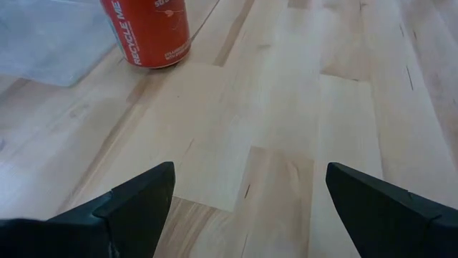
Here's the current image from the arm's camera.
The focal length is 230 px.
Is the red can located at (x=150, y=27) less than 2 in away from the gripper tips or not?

No.

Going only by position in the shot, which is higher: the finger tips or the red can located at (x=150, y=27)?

The red can located at (x=150, y=27).

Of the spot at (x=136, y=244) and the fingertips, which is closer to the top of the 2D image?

The fingertips.

